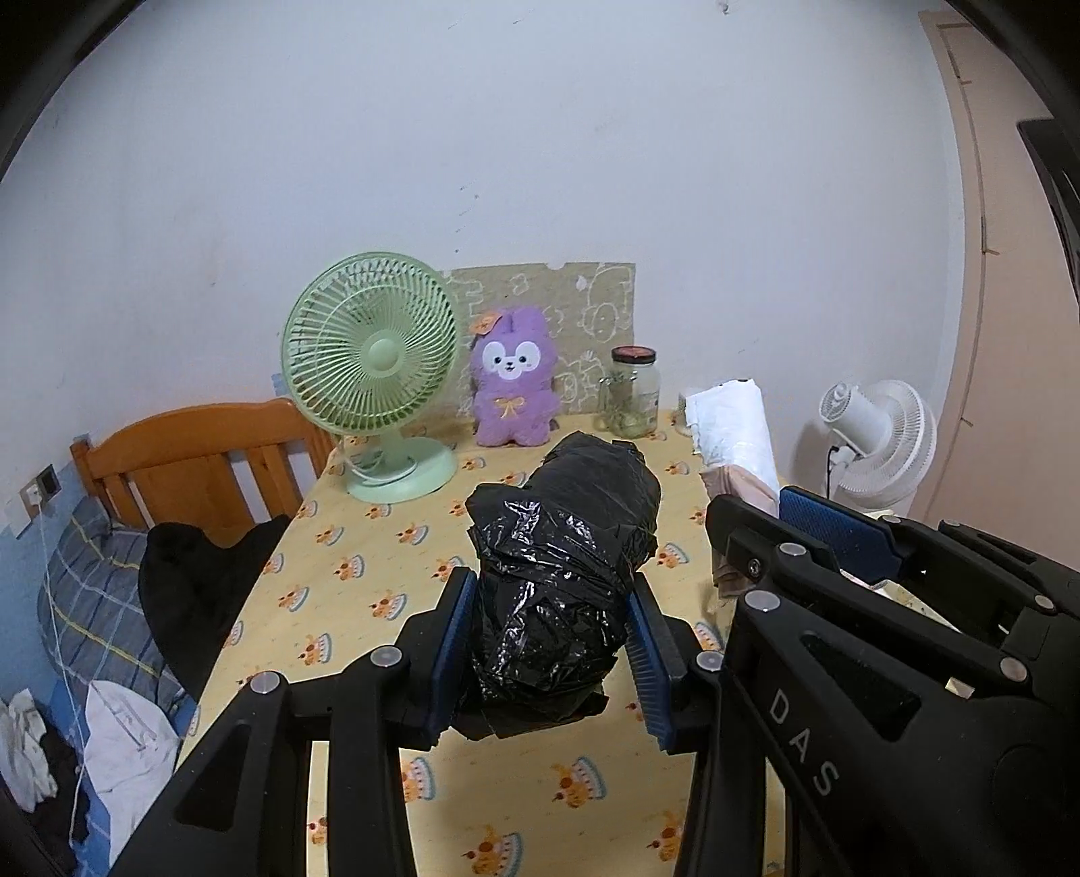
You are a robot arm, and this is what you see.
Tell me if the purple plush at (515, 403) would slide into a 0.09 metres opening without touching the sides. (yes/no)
no

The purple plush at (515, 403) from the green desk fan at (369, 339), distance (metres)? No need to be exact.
around 0.28 metres

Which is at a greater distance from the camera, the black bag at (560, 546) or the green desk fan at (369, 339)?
the green desk fan

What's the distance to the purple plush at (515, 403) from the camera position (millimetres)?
around 631 millimetres

